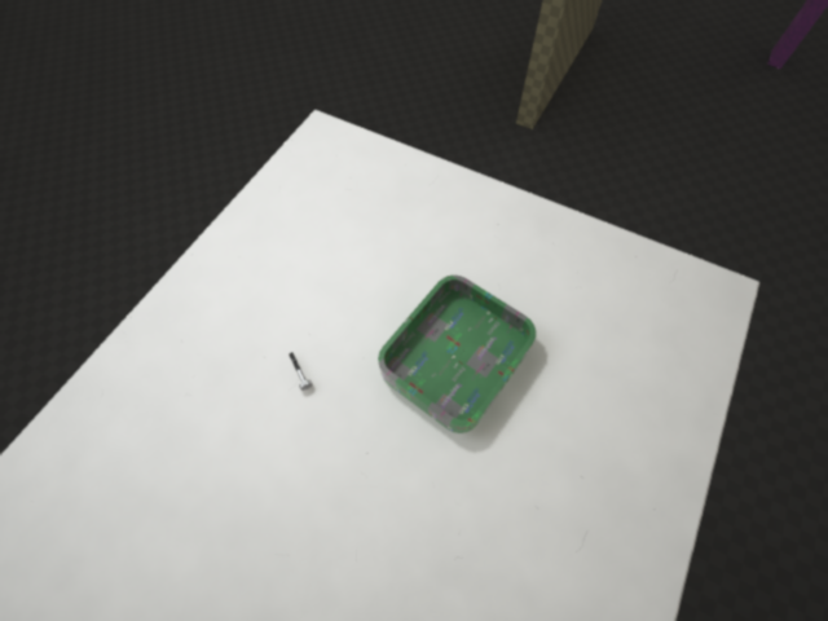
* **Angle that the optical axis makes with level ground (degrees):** 63
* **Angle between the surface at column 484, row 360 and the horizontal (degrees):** 0
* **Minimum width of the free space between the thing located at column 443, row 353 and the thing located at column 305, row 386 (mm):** 61
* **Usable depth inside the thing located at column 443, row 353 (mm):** 22
